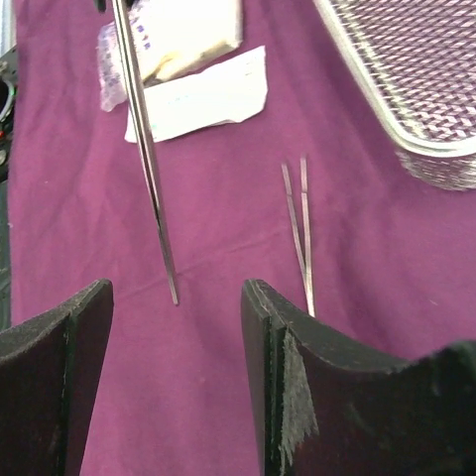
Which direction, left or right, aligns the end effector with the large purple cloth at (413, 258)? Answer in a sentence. To line up with the large purple cloth at (413, 258), the gripper must shift right.
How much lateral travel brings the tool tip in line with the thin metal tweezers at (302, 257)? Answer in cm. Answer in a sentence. I need to move sideways to line up with the thin metal tweezers at (302, 257), and the move is 7.4 cm right.
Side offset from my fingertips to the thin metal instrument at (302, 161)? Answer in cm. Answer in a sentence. With respect to the gripper tips, the lateral displacement of the thin metal instrument at (302, 161) is 8.0 cm right.
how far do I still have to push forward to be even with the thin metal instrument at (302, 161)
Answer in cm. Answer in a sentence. Ignoring sideways offset, the thin metal instrument at (302, 161) is ahead of the fingertips along the approach axis by 12.2 cm.
